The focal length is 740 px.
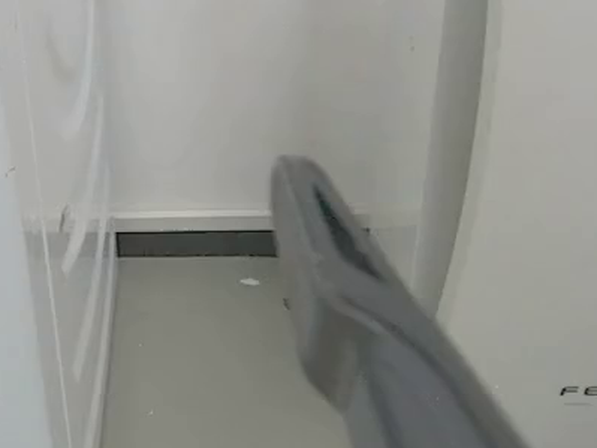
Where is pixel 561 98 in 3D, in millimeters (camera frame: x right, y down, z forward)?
(176, -88, 557)

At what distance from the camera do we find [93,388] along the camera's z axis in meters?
0.69

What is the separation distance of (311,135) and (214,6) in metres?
0.21

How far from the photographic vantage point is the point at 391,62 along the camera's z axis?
71.1 centimetres

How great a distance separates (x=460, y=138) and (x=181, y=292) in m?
0.49

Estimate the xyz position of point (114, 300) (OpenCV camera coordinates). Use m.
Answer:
(-0.237, 0.101, 0.953)

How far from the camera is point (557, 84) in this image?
1.807 ft

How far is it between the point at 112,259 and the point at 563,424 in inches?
20.13

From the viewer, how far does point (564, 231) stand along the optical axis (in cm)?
62.2

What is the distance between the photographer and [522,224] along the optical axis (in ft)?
2.02

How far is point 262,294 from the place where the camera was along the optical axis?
99.2 cm

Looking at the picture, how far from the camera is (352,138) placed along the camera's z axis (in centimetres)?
96.4

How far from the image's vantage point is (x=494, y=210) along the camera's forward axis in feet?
1.99

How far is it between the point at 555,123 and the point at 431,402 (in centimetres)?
51.9

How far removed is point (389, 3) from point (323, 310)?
2.098ft

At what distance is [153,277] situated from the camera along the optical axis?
101.8cm

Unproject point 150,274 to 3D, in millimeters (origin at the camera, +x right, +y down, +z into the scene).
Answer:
(-204, 72, 1024)
